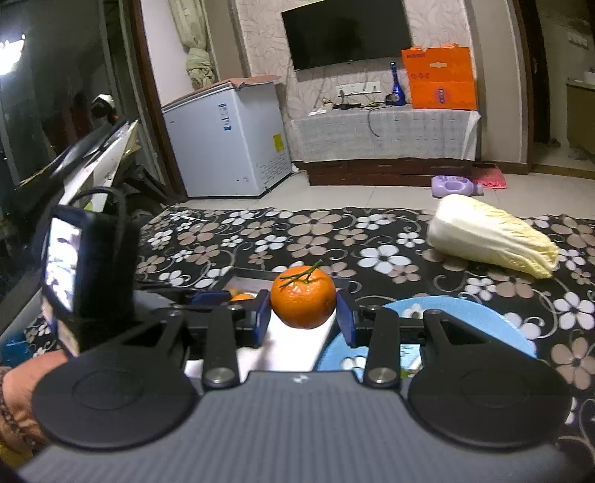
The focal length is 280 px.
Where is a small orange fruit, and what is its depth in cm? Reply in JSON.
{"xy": [304, 302], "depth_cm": 13.0}
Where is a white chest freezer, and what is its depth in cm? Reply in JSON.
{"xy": [226, 131], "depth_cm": 182.1}
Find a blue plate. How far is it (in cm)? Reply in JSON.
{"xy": [339, 356], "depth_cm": 23.8}
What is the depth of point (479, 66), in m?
1.371
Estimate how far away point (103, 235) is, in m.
0.100
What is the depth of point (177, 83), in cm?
208.3
